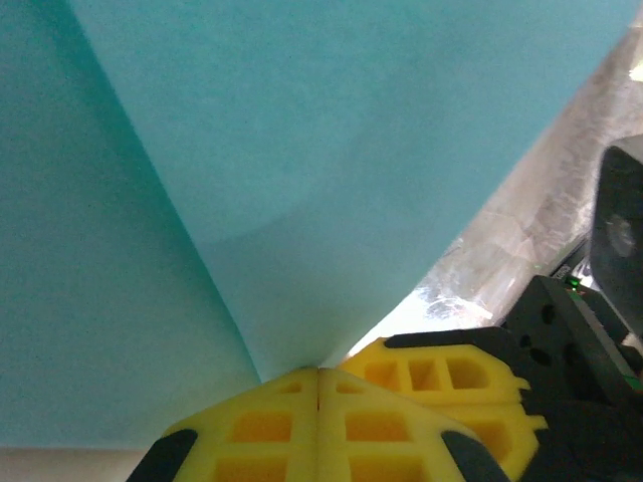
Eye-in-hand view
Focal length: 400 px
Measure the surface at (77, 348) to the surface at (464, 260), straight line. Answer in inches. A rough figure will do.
6 in
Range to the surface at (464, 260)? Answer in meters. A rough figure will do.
0.16 m
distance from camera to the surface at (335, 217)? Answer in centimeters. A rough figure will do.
9 cm
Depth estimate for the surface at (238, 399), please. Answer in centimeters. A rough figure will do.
7 cm
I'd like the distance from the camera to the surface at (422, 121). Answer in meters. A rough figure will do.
0.09 m
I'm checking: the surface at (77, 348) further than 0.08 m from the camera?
no
